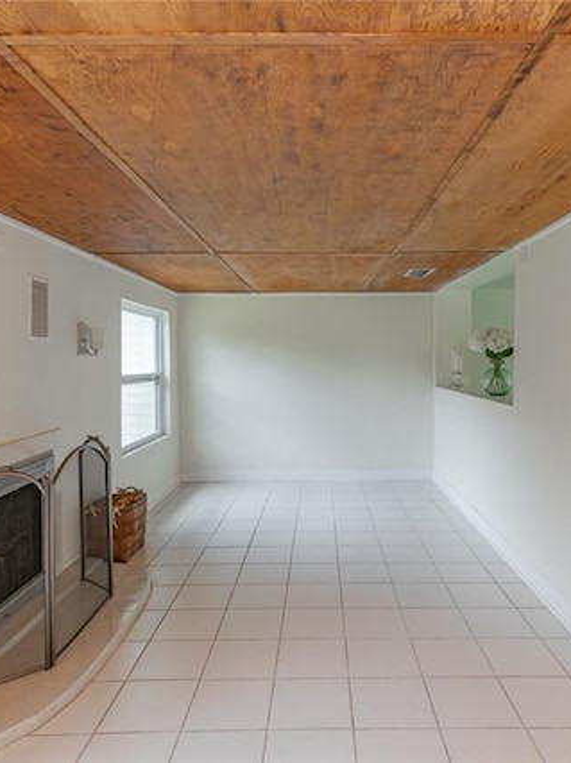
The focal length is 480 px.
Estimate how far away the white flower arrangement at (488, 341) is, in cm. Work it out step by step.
Opposite edges: (468, 343), (513, 343)
Real size ≈ 39.1 cm
Size in pixels = 513 - 468 = 45 px
Depth = focal length · real size / size in pixels = 480 · 39.1 / 45 = 417.1 cm
